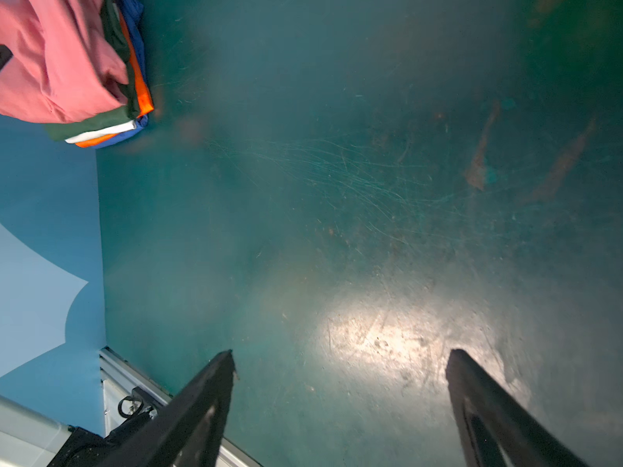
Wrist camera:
**Question:** Let me know the depth of the salmon-pink t-shirt. Answer in cm.
**Answer:** 40.4 centimeters

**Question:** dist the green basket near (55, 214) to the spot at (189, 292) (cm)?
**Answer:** This photo doesn't show any green basket.

